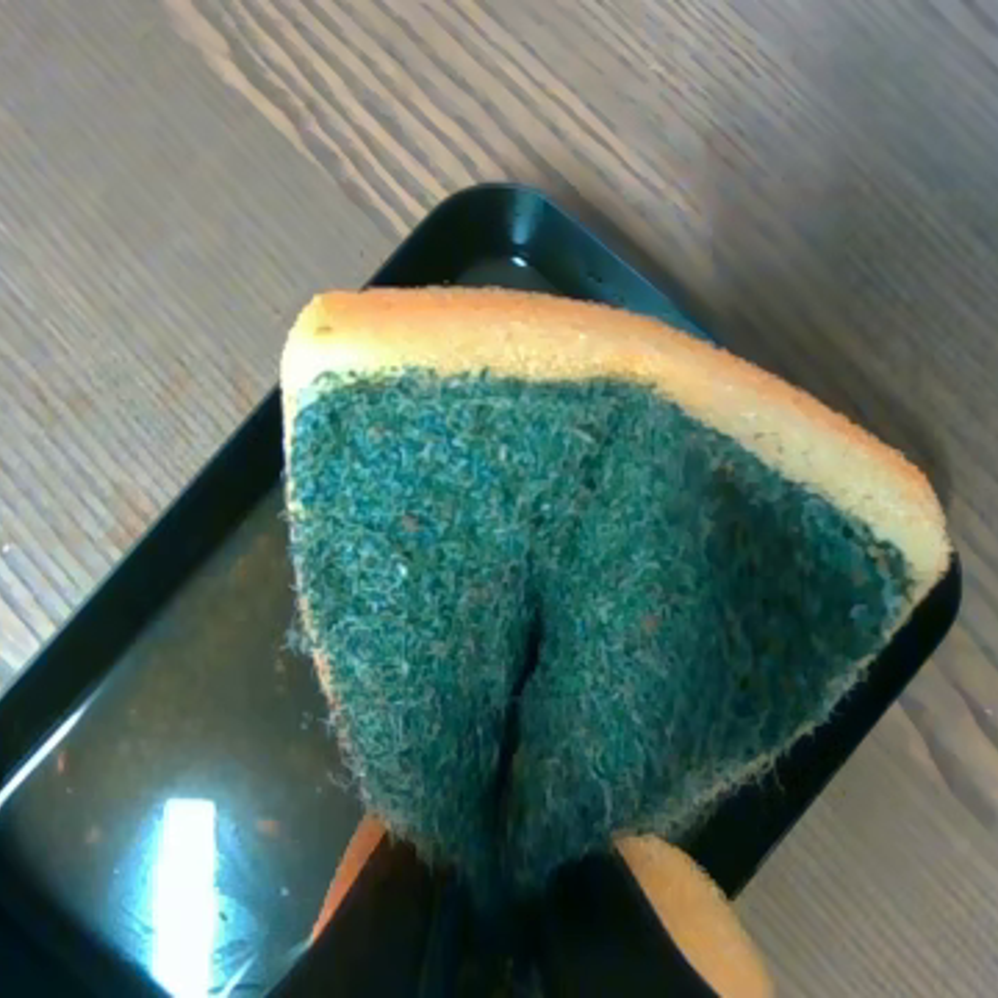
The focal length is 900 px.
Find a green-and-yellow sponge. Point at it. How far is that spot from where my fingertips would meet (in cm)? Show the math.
Where the fingertips would meet: pixel (488, 819), depth ≈ 9.5 cm
Green-and-yellow sponge: pixel (572, 611), depth ≈ 7.2 cm
Forward = object depth - fingertip depth = 7.2 - 9.5 = -2.3 cm
Right of the fingertips ≈ 0.7 cm
Down from the fingertips ≈ -2.5 cm
Straight-line distance = √(forward² + right² + down²) = √((-2.3)² + 0.7² + (-2.5)²) = 3.5 cm
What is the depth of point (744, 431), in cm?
6.8
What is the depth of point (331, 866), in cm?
28.0
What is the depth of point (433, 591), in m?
0.07
